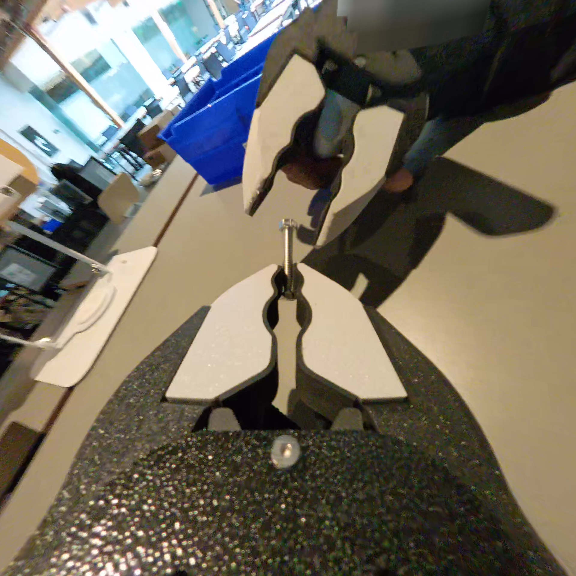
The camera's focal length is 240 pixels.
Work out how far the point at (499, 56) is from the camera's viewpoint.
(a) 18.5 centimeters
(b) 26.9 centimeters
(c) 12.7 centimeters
(a)
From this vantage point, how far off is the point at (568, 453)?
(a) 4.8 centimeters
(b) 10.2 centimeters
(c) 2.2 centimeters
(b)
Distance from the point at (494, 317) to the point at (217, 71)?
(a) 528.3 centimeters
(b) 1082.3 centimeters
(a)
